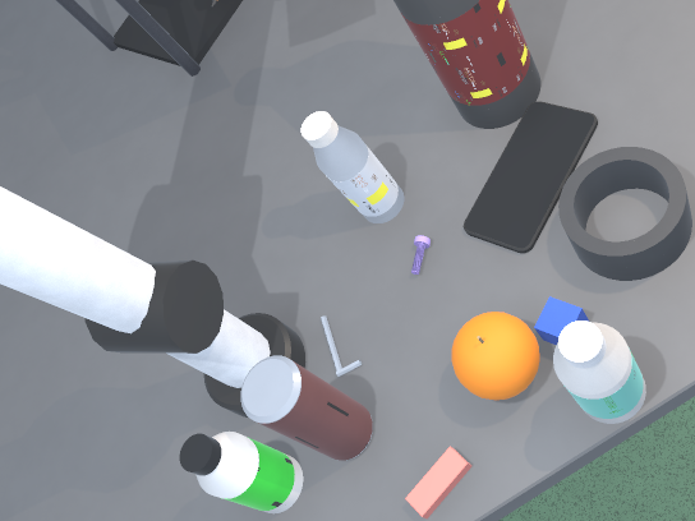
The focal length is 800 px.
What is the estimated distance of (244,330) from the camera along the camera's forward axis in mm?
718

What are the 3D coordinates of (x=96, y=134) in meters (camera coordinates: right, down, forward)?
(-0.328, -0.165, 1.074)

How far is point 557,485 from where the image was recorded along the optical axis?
1493mm

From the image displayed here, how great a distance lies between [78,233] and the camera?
562 millimetres

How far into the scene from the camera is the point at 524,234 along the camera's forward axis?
27.81 inches

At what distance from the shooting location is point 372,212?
30.62 inches

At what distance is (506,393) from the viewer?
620 mm

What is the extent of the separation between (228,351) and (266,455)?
94 mm

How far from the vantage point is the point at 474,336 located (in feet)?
2.042

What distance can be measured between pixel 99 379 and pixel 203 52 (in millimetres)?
434

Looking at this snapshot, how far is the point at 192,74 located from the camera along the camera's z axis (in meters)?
1.033

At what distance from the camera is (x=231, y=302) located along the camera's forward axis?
0.841 m

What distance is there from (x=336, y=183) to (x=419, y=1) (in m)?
0.181

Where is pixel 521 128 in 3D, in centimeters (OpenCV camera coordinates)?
(16.7, -12.7, 75.7)

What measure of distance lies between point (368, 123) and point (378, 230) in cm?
13.7

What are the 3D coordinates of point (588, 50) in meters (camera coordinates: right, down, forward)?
(0.237, -0.207, 0.771)
